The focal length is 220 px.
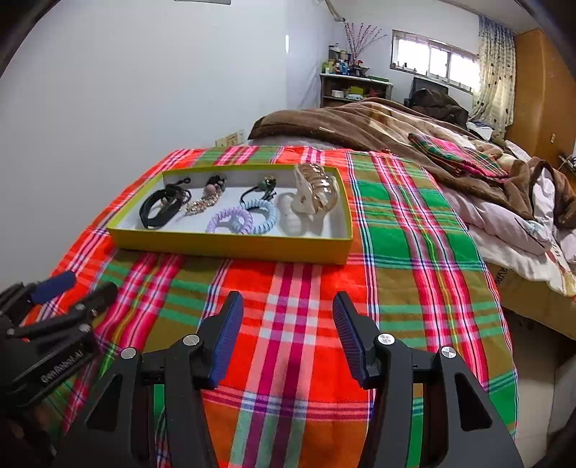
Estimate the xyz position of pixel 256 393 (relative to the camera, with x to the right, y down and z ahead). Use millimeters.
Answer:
(-20, 101, 121)

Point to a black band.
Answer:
[158,209]

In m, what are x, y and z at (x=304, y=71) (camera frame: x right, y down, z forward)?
(0.153, -1.511, 1.534)

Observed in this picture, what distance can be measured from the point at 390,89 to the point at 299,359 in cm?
260.2

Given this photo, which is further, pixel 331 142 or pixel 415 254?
pixel 331 142

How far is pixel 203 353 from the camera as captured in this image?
0.071 meters

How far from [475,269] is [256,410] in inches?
10.31

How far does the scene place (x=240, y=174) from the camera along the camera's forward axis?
30.5 centimetres

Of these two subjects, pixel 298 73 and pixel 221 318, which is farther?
pixel 298 73

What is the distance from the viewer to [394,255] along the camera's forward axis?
20.9cm

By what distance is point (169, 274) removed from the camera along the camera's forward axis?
0.645 ft

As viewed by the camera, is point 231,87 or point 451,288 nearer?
point 451,288

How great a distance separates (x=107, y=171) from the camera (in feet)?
2.094

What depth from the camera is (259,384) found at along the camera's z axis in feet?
0.413

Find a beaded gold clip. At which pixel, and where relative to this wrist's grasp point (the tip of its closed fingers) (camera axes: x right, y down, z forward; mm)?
[202, 205], offset (-112, -84, 143)

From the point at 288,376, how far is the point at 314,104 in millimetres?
2332

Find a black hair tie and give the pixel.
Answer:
(257,189)

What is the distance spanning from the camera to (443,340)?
5.48 inches

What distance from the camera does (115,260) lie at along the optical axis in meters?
0.208

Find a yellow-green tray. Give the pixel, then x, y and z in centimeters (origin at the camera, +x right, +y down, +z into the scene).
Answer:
(230, 247), at (-5.1, 0.5, 19.7)

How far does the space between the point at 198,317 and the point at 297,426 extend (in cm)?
11.5
